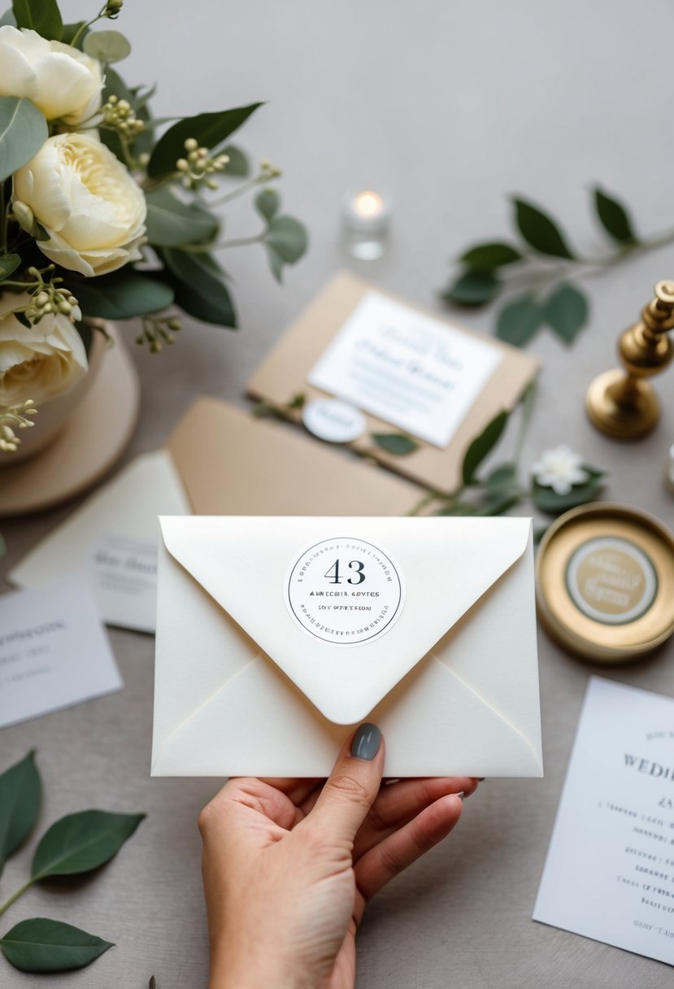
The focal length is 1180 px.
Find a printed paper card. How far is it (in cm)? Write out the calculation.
Location: (406, 369)
Endpoints: (329, 345), (480, 390)
Size in pixels = √((480 - 329)² + (390 - 345)²) = 158 px
True size ≈ 10.8 cm
Distance = focal length × true size / size in pixels = 1180 × 10.8 / 158 = 80.7 cm
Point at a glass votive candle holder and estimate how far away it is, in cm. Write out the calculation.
Location: (367, 224)
Endpoints: (366, 260), (367, 189)
Size in pixels = √((367 - 366)² + (260 - 189)²) = 71 px
True size ≈ 5.0 cm
Distance = focal length × true size / size in pixels = 1180 × 5.0 / 71 = 83.1 cm
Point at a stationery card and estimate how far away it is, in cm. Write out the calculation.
Location: (394, 375)
Endpoints: (280, 342), (511, 407)
Size in pixels = √((511 - 280)² + (407 - 342)²) = 240 px
True size ≈ 16.5 cm
Distance = focal length × true size / size in pixels = 1180 × 16.5 / 240 = 81.1 cm
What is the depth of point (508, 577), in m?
0.660
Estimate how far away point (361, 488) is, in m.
0.774
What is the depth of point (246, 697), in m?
0.649
